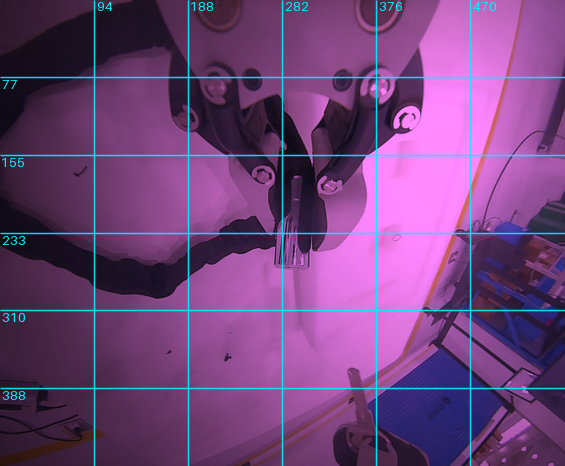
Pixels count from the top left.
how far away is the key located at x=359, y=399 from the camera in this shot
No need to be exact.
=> 12 cm
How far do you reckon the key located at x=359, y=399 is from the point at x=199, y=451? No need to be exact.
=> 45 cm
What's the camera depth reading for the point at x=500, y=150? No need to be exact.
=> 156 cm
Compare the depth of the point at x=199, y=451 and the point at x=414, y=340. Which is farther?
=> The point at x=414, y=340
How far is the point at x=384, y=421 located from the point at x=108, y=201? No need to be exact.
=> 330 cm
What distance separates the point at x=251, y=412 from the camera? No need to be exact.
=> 37 cm
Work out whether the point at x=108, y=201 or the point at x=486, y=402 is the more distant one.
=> The point at x=486, y=402
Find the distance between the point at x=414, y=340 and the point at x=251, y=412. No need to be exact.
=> 296 cm
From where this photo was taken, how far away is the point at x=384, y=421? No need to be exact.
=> 228 cm
